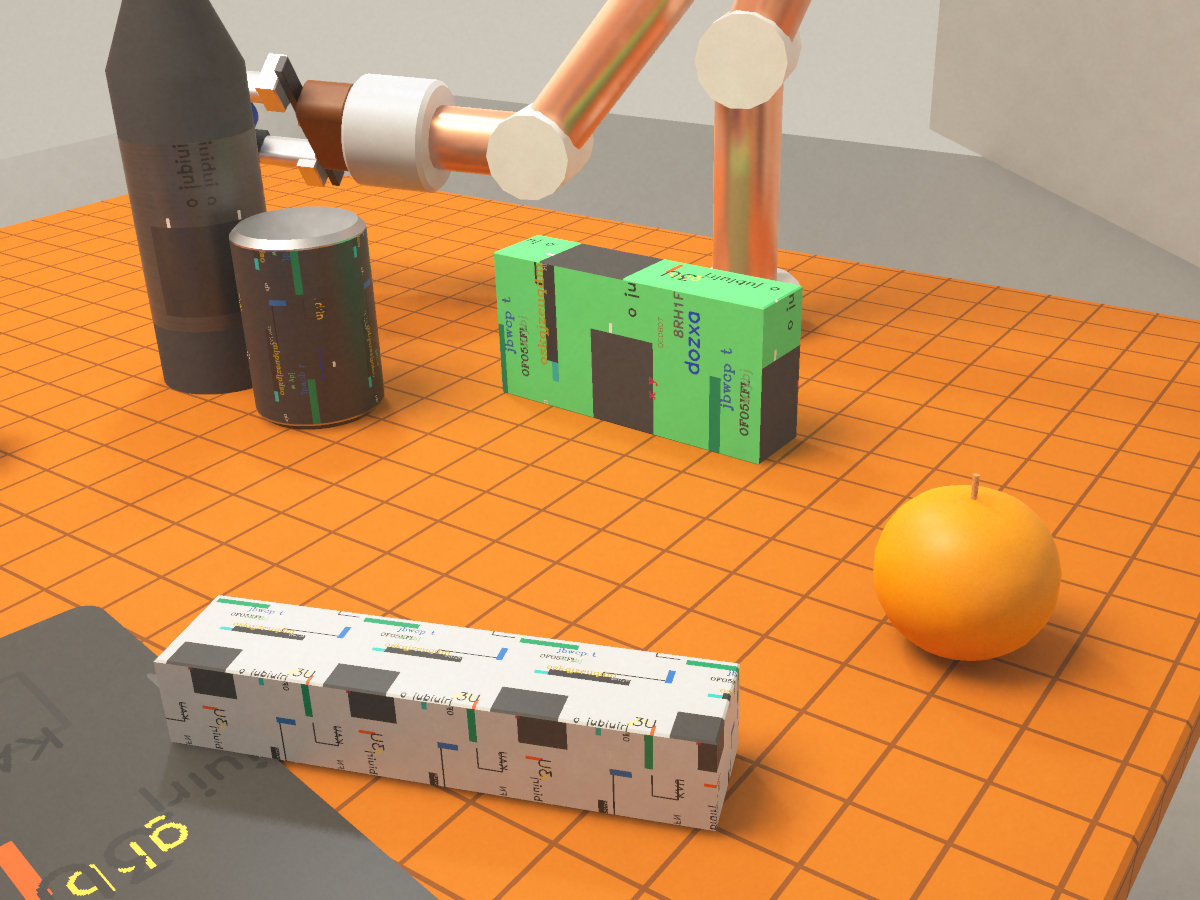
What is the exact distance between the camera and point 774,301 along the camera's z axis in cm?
63.7

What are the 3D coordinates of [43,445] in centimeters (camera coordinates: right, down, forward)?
(-30.9, -0.2, 71.3)

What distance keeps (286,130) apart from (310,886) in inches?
211.55

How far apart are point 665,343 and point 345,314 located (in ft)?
0.58

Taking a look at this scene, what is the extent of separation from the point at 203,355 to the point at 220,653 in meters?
0.34

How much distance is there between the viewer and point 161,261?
739mm

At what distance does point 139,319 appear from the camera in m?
0.90

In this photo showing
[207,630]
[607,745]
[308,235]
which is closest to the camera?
[607,745]

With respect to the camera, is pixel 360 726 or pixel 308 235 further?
pixel 308 235

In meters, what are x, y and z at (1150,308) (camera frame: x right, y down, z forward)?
(1.379, -0.354, 3.214)

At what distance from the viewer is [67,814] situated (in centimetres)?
44.0

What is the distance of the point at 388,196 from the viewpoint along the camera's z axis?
1177 millimetres

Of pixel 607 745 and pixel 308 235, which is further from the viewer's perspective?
pixel 308 235

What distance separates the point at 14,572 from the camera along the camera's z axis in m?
0.59

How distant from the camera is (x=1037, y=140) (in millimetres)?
4278

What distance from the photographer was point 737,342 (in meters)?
0.65

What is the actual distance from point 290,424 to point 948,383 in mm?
381
